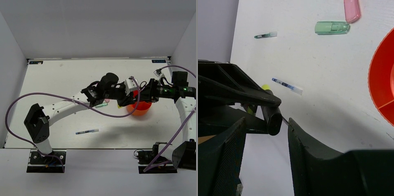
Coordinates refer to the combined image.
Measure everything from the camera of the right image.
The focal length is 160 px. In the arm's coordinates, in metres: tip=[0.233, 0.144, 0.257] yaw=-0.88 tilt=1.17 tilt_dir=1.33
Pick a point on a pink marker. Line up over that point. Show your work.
Pink marker: pixel (351, 9)
Spot straight below the gripper: (268, 119)
Offset right in the image ≈ -0.056 m, ignoring height (the point only appears right of the landing spot because of the viewpoint)
Offset up in the image ≈ 0.190 m
Image right, in the arm's axes = (cos(yaw), sin(yaw)) = (cos(-0.88), sin(-0.88)) = (0.637, -0.771)
Image up, in the arm's axes = (-sin(yaw), cos(yaw)) = (0.771, 0.637)
Move = offset right · image right + offset up · image up = -0.056 · (0.637, -0.771) + 0.190 · (0.771, 0.637) = (0.111, 0.164) m
New position = tip + move = (0.233, 0.144) + (0.111, 0.164) = (0.344, 0.308) m
Length of the move = √(0.111² + 0.164²) = 0.198 m
Lined up before the move (within 0.02 m)? 0.198 ≥ 0.02, so no
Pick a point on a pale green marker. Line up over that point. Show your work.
Pale green marker: pixel (332, 27)
Spot straight below the gripper: (268, 119)
Offset right in the image ≈ -0.098 m, ignoring height (the point only appears right of the landing spot because of the viewpoint)
Offset up in the image ≈ 0.167 m
Image right, in the arm's axes = (cos(yaw), sin(yaw)) = (cos(-0.88), sin(-0.88)) = (0.637, -0.771)
Image up, in the arm's axes = (-sin(yaw), cos(yaw)) = (0.771, 0.637)
Move = offset right · image right + offset up · image up = -0.098 · (0.637, -0.771) + 0.167 · (0.771, 0.637) = (0.066, 0.182) m
New position = tip + move = (0.233, 0.144) + (0.066, 0.182) = (0.299, 0.326) m
Length of the move = √(0.066² + 0.182²) = 0.194 m
Lined up before the move (within 0.02 m)? 0.194 ≥ 0.02, so no
